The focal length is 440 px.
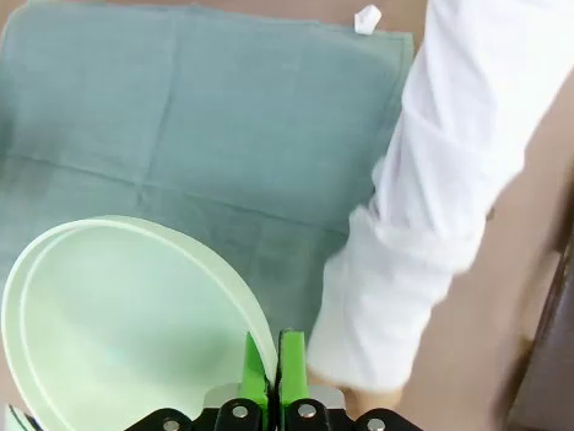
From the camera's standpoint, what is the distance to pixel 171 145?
0.385m

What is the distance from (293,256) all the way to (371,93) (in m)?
0.150

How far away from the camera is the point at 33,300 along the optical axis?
0.153 metres

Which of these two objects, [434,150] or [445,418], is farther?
[445,418]

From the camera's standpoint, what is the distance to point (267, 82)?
14.64 inches

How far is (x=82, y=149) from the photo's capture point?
1.292 feet

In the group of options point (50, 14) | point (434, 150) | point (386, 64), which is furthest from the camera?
point (50, 14)

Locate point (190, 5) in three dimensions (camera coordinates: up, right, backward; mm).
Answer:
(197, -88, -381)

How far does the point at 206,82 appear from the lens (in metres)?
0.379

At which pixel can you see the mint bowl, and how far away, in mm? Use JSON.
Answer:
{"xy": [122, 327], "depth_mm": 161}

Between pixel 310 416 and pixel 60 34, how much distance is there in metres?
0.434

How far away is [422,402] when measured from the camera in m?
0.375

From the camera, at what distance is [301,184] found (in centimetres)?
37.3

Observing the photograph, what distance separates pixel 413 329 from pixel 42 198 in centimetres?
36.2

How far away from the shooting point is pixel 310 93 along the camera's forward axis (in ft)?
1.208

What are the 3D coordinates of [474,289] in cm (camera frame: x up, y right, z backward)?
(-6.3, 16.5, -36.7)

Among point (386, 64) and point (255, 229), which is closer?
point (386, 64)

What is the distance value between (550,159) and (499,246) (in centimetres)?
9.4
